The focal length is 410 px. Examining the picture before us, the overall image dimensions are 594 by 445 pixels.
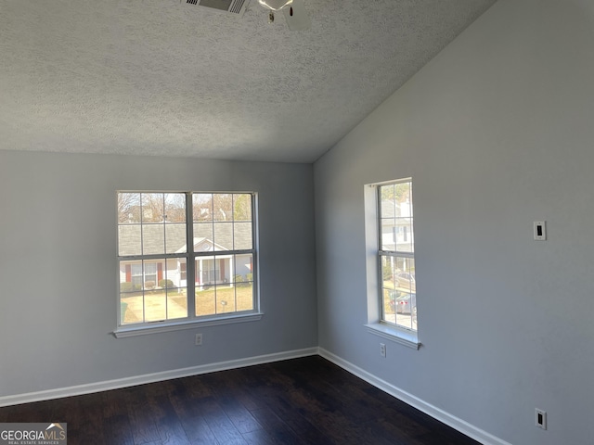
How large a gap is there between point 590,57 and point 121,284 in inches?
163

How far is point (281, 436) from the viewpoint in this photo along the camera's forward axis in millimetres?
3059

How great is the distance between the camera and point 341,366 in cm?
448

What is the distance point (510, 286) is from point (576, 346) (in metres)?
0.50

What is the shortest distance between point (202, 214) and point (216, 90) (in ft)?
5.39

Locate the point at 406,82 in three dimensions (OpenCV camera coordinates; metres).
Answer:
(0.92, -1.17, 3.47)

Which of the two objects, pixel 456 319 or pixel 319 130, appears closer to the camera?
pixel 456 319

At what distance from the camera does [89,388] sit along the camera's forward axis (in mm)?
3904

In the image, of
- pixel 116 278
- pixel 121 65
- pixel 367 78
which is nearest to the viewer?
pixel 121 65

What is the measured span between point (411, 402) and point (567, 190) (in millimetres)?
2124

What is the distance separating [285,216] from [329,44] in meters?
2.32

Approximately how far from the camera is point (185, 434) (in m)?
3.11

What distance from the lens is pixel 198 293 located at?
449 centimetres

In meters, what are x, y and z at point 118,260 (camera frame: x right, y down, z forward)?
(-1.78, 0.38, 4.13)

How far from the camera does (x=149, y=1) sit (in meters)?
2.31

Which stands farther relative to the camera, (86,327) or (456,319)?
(86,327)

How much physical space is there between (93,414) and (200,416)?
2.98 ft

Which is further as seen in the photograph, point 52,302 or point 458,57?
point 52,302

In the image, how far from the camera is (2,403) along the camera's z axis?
142 inches

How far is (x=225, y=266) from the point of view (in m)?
4.63

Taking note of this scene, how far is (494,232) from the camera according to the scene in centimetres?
276

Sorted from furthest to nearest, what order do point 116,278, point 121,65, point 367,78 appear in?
point 116,278 → point 367,78 → point 121,65

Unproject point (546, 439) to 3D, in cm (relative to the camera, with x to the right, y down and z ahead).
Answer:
(147, 128, 244)
